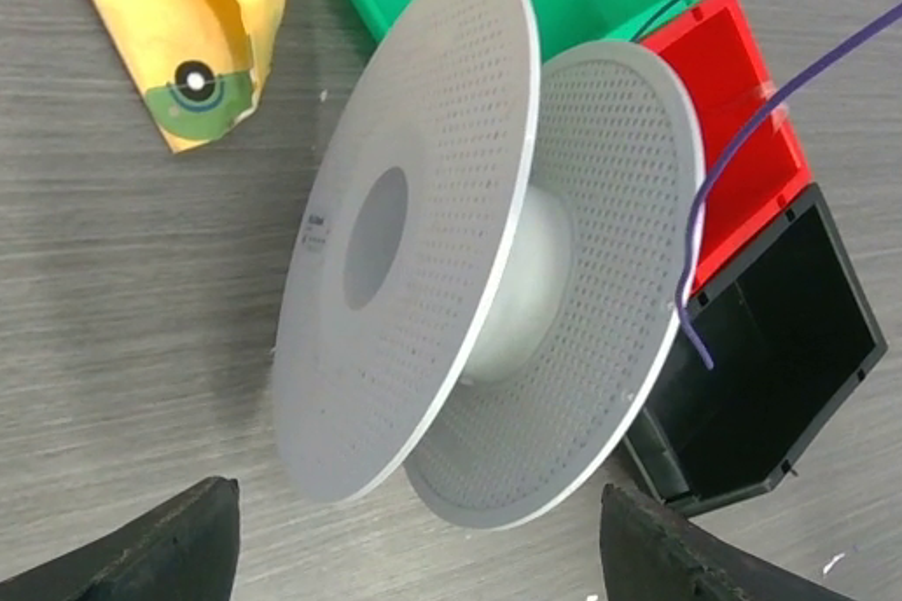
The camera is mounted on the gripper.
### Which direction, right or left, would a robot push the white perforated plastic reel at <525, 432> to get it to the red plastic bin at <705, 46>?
right

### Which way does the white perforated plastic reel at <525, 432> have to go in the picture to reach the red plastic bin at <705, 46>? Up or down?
up

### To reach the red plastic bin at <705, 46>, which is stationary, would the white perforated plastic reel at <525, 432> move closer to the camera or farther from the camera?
farther

